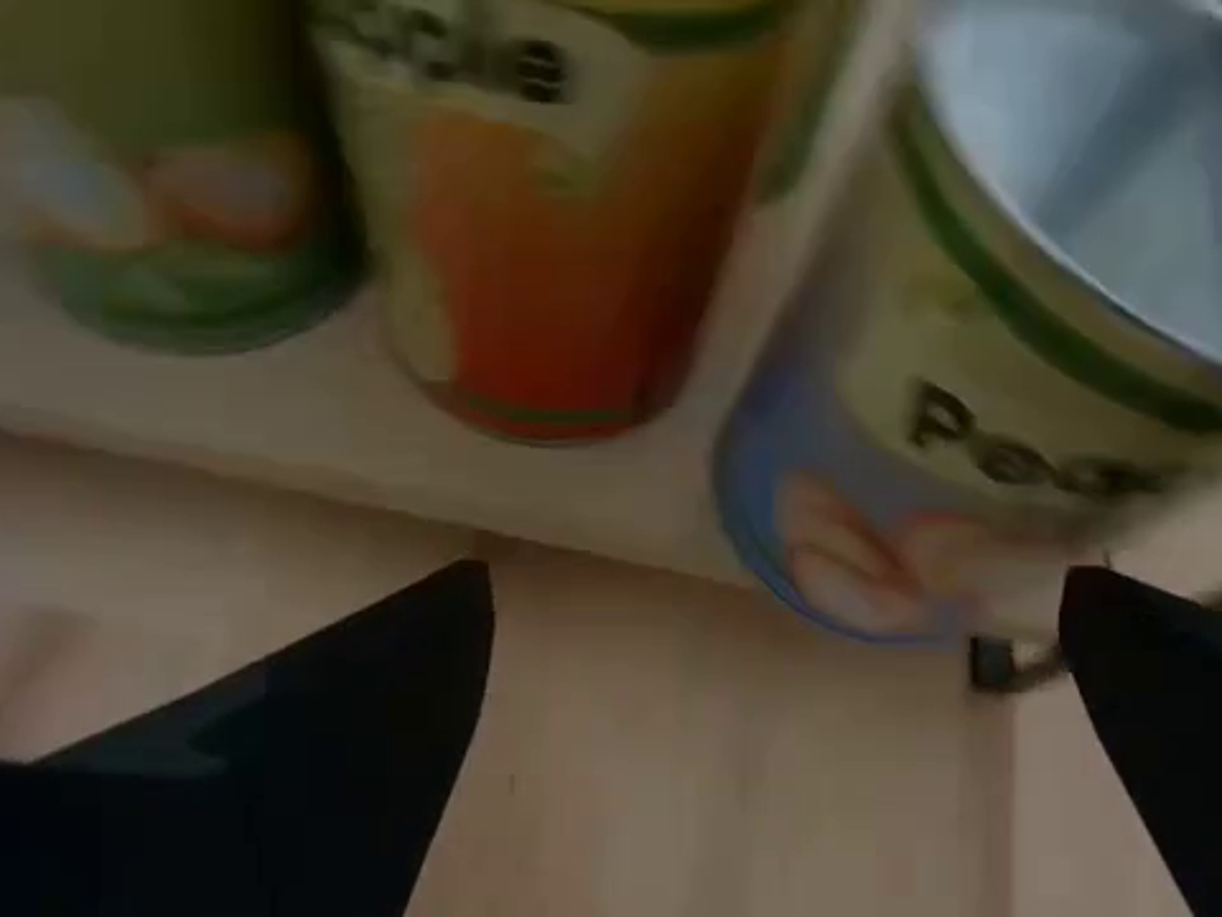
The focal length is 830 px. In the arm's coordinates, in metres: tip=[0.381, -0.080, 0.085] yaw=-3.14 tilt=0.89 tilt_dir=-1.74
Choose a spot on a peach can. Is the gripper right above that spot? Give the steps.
Peach can: pixel (1095, 334)
Spot straight below the gripper: (681, 744)
Offset right in the picture ≈ 0.016 m
Offset up in the picture ≈ 0.012 m
Picture right, in the arm's axes = (cos(yaw), sin(yaw)) = (cos(-3.14), sin(-3.14)) = (-1.000, -0.002)
Picture up, in the arm's axes = (-sin(yaw), cos(yaw)) = (0.002, -1.000)
Move = offset right × picture right + offset up × picture up = 0.016 × (-1.000, -0.002) + 0.012 × (0.002, -1.000) = (-0.016, -0.012) m
New position = tip + move = (0.381, -0.080) + (-0.016, -0.012) = (0.365, -0.092) m
Length of the move = √((-0.016)² + (-0.012)²) = 0.02000 m
Lined up (within 0.02 m)? 0.02000 ≥ 0.02, so no
